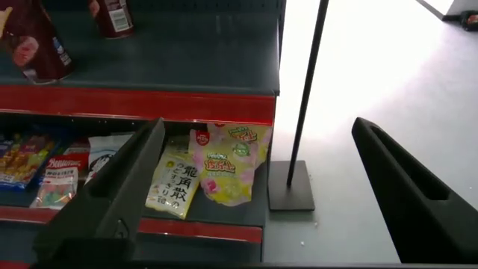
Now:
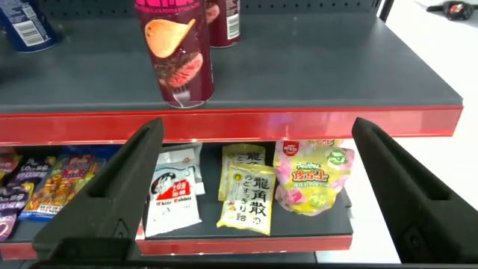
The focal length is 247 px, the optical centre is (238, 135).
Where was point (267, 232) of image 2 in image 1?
[183, 216]
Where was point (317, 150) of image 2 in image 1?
[225, 141]
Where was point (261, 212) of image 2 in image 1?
[181, 197]
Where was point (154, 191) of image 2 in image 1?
[91, 169]
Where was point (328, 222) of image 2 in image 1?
[244, 213]
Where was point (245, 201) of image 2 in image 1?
[169, 186]
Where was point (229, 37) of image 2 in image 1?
[117, 30]
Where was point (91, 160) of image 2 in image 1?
[48, 138]
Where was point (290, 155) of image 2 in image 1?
[202, 145]
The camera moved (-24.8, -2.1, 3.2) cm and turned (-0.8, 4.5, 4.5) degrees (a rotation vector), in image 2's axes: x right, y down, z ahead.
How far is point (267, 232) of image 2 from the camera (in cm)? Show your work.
Match in image 1: (183, 216)
Lens distortion: small
With the camera's turn undone = (183, 216) rotated by (0.8, -4.5, -4.5) degrees = (169, 219)
Shift in x = 169 - 267 = -98 px
Pixels from centre = 169 - 238 = -69 px
Depth = (focal length · move right - pixels from centre · move ahead) / shift = (247 · (-24.8) - (-69) · 3.2) / (-98) = (-6125.6 - (-220.8)) / (-98) = -5904.8 / (-98) = 60.3 cm
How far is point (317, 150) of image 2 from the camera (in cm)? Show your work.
Match in image 1: (225, 141)
Lens distortion: small
With the camera's turn undone = (225, 141) rotated by (0.8, -4.5, -4.5) degrees = (206, 139)
Shift in x = 206 - 317 = -111 px
Pixels from centre = 206 - 238 = -32 px
Depth = (focal length · move right - pixels from centre · move ahead) / shift = (247 · (-24.8) - (-32) · 3.2) / (-111) = (-6125.6 - (-102.4)) / (-111) = -6023.2 / (-111) = 54.3 cm
